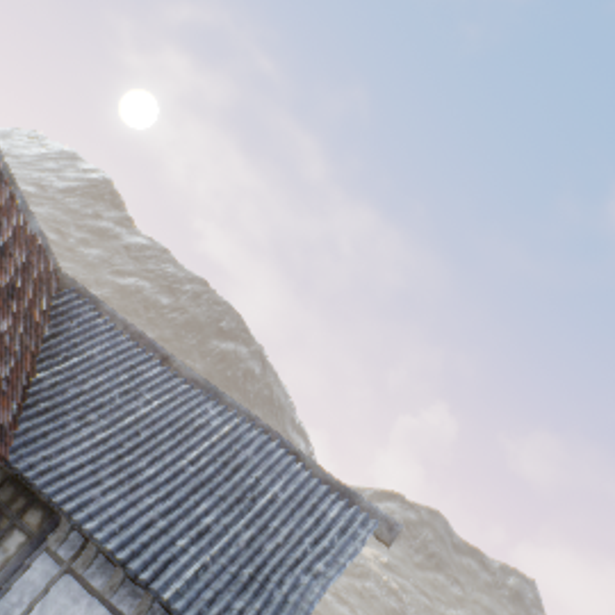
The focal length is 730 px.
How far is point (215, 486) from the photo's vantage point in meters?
11.1

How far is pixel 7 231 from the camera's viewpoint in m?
10.8

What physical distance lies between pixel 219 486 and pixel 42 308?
4.33 meters

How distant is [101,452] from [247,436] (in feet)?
8.63

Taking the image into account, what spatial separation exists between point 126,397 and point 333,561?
13.7 ft

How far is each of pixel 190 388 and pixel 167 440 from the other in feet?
4.81

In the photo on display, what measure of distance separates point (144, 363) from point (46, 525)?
11.2ft

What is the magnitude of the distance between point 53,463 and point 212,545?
97.3 inches

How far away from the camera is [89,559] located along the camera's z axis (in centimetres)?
995

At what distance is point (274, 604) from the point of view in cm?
969

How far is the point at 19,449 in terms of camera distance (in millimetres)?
10007

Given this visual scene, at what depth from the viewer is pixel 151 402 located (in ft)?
39.6

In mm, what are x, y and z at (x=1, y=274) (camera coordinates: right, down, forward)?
(-4326, -461, 10290)

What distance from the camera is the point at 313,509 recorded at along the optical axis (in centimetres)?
1160

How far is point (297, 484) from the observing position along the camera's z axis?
1188cm

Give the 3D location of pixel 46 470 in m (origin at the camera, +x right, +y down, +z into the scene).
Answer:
(-3.53, 2.22, 9.90)

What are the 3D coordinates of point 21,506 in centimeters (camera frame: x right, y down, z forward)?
(-406, 284, 1037)

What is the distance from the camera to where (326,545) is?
11.0 m
